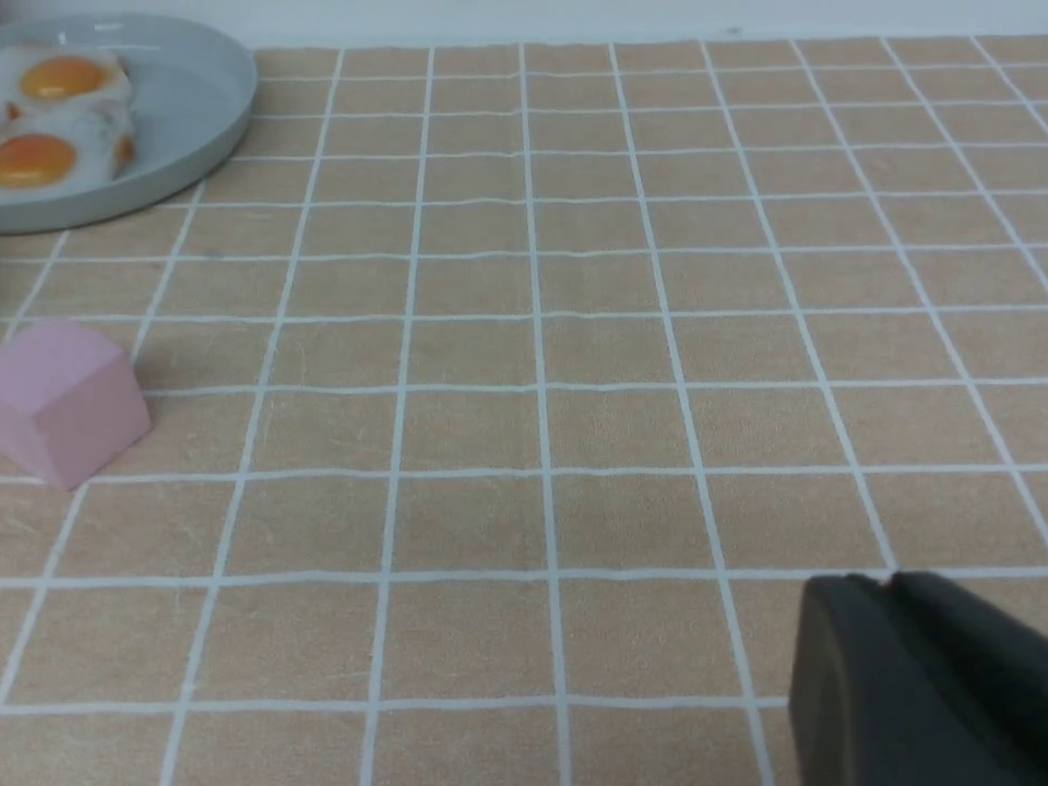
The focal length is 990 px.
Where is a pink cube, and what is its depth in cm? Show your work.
Position in the image: (55, 399)
Opposite edges: (18, 335), (104, 465)
Size in pixels = √((104 - 18)² + (465 - 335)²) = 156 px
True size ≈ 4.7 cm
Depth = focal length × true size / size in pixels = 990 × 4.7 / 156 = 29.8 cm
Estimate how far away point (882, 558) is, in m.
0.280
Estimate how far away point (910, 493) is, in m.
0.297
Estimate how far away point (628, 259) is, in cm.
38.8
